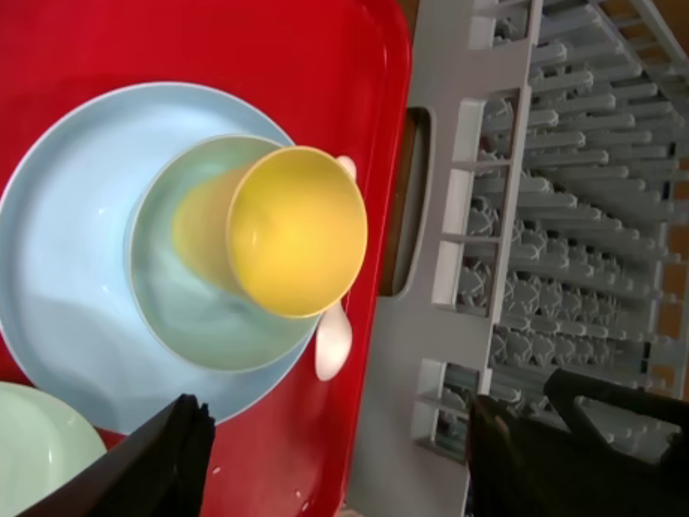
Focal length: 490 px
How much left-right adjustment before the fingers are lined up with the yellow cup? Measure in cm.

From here, 3.9 centimetres to the left.

Report fingertip-to-white spoon at x=333, y=336 range. Measure in cm.

24.6 centimetres in a straight line.

Still short of the yellow cup after the jaws advance 10 centimetres straight ahead?

yes

